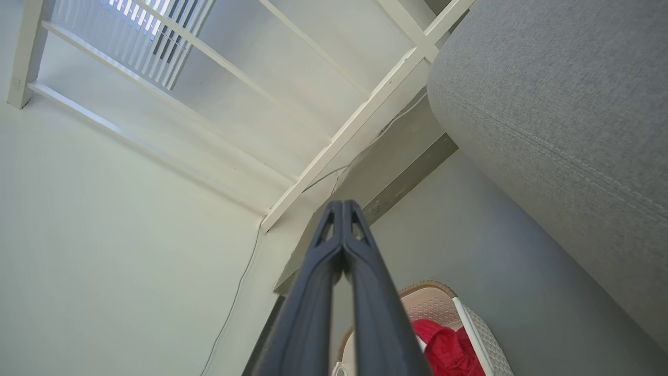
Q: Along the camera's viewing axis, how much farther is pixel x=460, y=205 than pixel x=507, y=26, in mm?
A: About 343 millimetres.
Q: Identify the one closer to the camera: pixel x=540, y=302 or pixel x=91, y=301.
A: Pixel x=540, y=302.
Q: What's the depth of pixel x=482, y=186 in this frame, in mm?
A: About 606 millimetres.
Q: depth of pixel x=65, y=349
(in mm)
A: About 708 millimetres.
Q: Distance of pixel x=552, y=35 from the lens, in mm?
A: About 223 millimetres.
